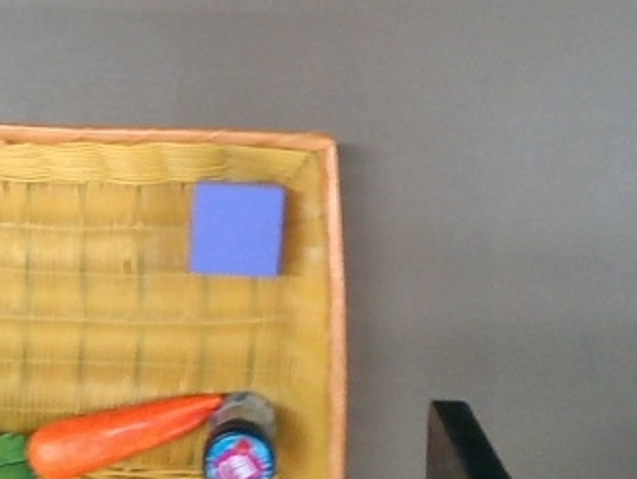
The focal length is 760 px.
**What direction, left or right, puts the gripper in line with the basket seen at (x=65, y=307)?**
Left

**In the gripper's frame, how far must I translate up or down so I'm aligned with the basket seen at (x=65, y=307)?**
8.6 cm down

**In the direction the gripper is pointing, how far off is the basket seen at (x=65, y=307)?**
40.1 cm

